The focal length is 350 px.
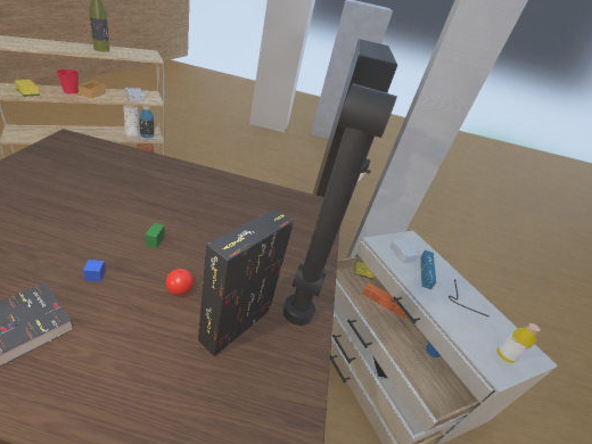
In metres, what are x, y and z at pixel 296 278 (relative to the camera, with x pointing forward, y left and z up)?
(0.787, 0.000, -0.128)

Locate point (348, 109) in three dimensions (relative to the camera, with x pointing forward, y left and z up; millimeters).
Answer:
(496, -72, 156)

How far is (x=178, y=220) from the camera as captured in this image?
1.073 m

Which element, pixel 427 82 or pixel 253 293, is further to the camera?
pixel 427 82

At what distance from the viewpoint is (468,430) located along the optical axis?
139.3 centimetres

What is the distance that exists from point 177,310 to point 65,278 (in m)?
0.286

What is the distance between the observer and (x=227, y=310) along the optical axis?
665 mm

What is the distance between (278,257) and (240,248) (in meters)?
0.151

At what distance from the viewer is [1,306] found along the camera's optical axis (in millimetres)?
669

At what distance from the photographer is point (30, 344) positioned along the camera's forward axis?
2.092 feet

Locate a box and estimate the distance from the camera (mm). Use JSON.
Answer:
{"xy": [241, 278], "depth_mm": 646}

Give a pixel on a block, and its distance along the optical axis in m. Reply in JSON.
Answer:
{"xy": [95, 270], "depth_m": 0.796}

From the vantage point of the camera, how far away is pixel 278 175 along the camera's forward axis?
273.1 cm

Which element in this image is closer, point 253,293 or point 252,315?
point 253,293

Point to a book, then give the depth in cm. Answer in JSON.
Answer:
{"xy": [2, 331], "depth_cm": 62.9}

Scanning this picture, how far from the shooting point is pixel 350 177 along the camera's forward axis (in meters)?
0.574

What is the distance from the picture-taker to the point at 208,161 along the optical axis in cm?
268.2

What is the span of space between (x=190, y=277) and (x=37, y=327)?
1.065 feet

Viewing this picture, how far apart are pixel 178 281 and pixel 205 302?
0.562ft

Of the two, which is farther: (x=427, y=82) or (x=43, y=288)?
(x=427, y=82)
